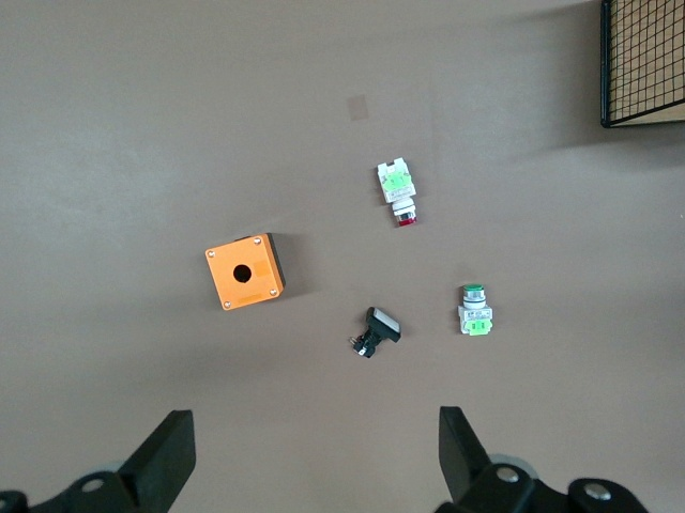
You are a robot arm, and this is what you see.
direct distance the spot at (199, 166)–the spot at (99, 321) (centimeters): 25
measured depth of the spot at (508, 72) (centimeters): 52
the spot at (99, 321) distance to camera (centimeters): 56
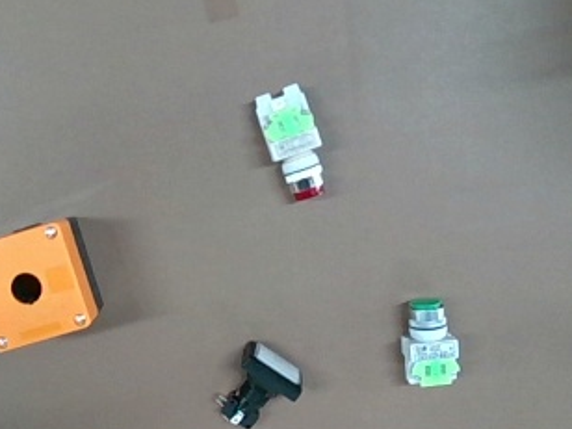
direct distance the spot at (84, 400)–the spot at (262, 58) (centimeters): 30
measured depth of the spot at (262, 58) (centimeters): 55
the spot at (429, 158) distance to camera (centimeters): 57
